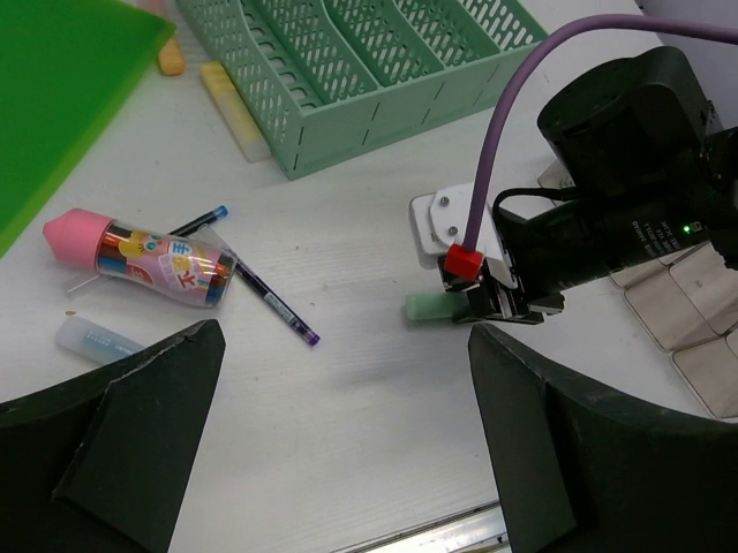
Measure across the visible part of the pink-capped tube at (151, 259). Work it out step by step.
Real span ≈ 13.3 cm
Opposite edges: (43, 229), (229, 282)
Span in pixels = √((229 − 43)² + (282 − 229)²) = 193 px
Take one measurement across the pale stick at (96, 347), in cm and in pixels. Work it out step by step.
Real span ≈ 2.4 cm
Opposite edges: (91, 360), (105, 329)
Span in pixels = √((105 − 91)² + (360 − 329)²) = 34 px
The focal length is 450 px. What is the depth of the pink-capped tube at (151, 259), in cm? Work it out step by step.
Distance from the camera = focal length × real span ÷ span in pixels = 450 × 13.3 ÷ 193 = 31.0 cm
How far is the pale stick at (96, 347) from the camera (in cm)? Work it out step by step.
Distance from the camera = focal length × real span ÷ span in pixels = 450 × 2.4 ÷ 34 = 31.8 cm
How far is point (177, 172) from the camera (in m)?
0.41
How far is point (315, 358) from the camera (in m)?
0.37
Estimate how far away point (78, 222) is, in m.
0.32
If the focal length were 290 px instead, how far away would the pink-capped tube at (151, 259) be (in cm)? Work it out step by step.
Distance from the camera = focal length × real span ÷ span in pixels = 290 × 13.3 ÷ 193 = 20.0 cm
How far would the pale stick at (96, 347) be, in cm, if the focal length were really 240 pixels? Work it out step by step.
Distance from the camera = focal length × real span ÷ span in pixels = 240 × 2.4 ÷ 34 = 16.9 cm
